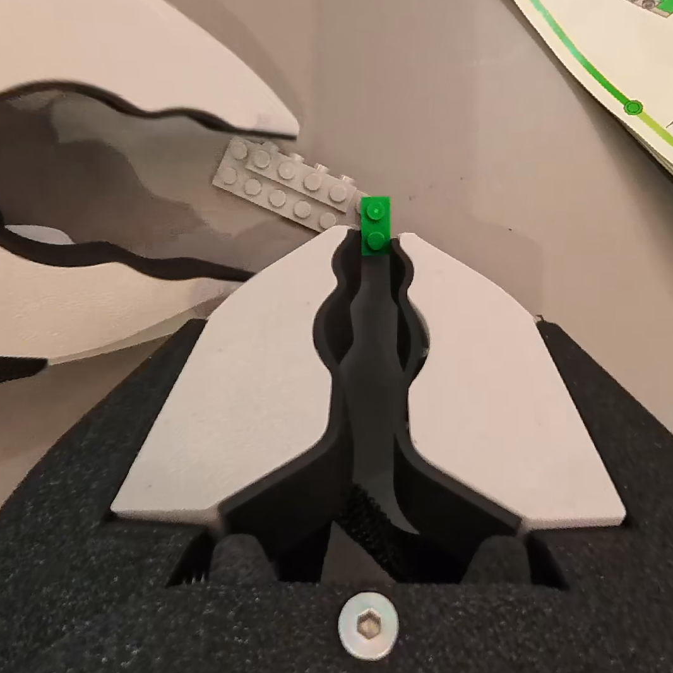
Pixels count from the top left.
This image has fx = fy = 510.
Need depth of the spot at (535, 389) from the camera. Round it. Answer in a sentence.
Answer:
In camera coordinates, the spot at (535, 389) has a depth of 8 centimeters.
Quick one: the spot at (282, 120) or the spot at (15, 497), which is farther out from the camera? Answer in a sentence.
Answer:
Depth comparison of the spot at (15, 497) and the spot at (282, 120): the farther is the spot at (282, 120).
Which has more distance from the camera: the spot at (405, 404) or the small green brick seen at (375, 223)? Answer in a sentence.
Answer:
Given the small green brick seen at (375, 223) and the spot at (405, 404), the farther one from the lens is the small green brick seen at (375, 223).
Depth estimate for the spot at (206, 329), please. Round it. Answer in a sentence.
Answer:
The camera is separated from the spot at (206, 329) by 9 centimeters.
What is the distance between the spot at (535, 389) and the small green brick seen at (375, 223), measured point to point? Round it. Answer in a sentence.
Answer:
From the spot at (535, 389) to the small green brick seen at (375, 223) it is 7 centimeters.
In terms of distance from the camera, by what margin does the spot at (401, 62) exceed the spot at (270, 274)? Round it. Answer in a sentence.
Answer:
Behind the spot at (270, 274), at a greater camera distance, sits the spot at (401, 62), by 4 centimeters.
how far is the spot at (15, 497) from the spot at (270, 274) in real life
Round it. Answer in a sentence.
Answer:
From the spot at (270, 274) to the spot at (15, 497) it is 6 centimeters.
